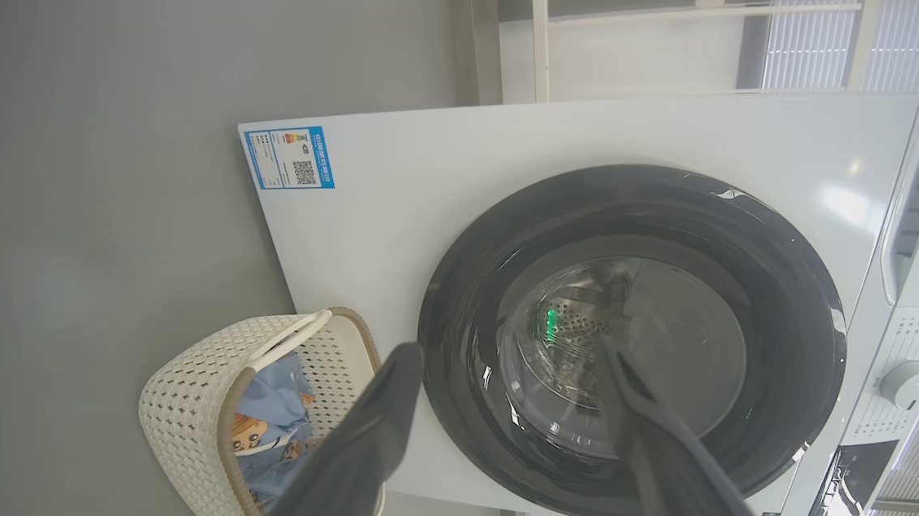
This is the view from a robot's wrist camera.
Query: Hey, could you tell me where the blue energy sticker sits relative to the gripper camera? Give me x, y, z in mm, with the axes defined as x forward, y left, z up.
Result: (446, 263, 180)
